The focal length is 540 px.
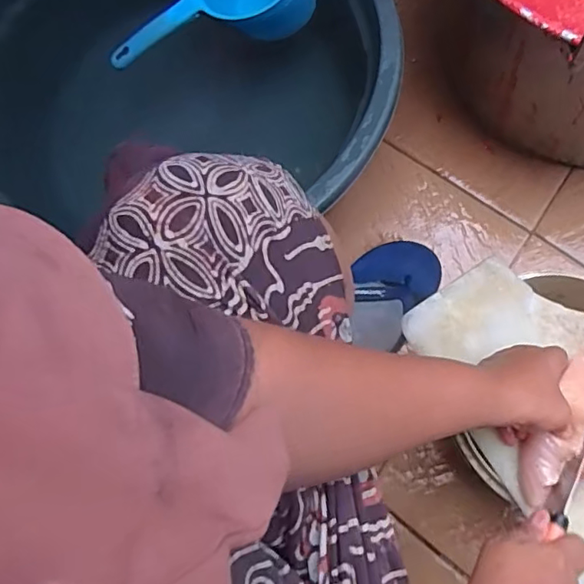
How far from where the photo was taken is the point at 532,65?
0.544m

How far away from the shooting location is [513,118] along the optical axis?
2.202 ft

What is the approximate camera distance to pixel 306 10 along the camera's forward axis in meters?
0.641

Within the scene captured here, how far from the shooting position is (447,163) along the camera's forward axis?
0.776 m

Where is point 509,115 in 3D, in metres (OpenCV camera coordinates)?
(0.300, -0.246, 0.670)

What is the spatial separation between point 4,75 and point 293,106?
1.362ft

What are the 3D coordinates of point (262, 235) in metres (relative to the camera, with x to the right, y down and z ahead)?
(-0.015, -0.040, 0.337)

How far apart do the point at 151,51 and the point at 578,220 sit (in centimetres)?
68.5

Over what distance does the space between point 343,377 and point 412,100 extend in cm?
62.6

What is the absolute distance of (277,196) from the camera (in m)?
0.349

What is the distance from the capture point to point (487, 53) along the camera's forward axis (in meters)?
0.694

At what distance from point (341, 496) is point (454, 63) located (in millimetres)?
661

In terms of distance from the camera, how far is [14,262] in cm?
23.0

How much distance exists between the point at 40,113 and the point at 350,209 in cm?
49.4

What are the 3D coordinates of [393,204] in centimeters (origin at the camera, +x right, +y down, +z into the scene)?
(15.3, -13.8, 77.3)

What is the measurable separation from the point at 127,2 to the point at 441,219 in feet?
1.861

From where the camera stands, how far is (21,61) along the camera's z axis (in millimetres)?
804

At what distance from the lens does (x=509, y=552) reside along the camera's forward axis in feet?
1.301
